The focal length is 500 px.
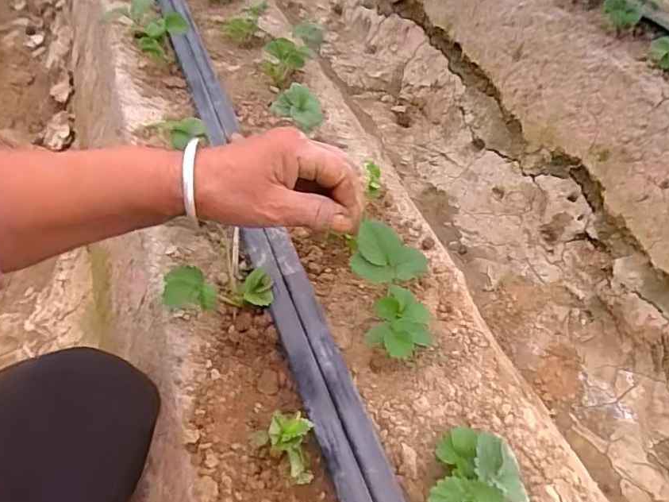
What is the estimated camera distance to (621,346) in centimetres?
78.0

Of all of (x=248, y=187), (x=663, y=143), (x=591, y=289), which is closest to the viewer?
(x=248, y=187)

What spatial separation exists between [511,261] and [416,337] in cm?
53.5

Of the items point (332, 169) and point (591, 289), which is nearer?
point (332, 169)

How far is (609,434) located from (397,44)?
40.42 inches

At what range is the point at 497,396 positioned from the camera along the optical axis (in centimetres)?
44.4

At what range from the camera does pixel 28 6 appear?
1578 mm

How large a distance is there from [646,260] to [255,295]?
65.3 centimetres

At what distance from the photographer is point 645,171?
77.5 cm

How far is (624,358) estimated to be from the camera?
774mm

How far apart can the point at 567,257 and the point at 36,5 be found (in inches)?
63.41

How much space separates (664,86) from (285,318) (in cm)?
74.3

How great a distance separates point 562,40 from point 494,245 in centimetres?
42.2

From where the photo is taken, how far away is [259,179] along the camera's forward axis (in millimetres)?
330

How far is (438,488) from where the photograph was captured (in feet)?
1.171

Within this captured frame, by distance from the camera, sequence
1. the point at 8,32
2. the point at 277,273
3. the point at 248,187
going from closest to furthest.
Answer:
the point at 248,187 < the point at 277,273 < the point at 8,32

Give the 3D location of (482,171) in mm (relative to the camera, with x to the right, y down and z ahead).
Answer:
(318, -168, 1032)

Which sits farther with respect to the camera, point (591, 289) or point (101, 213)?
point (591, 289)

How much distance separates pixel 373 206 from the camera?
1.998ft

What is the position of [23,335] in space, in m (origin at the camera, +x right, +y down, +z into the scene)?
(-0.480, 0.134, 0.844)

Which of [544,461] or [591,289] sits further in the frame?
[591,289]

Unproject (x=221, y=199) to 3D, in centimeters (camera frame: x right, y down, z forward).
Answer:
(-7.2, -3.3, 33.9)

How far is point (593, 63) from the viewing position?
88.1cm
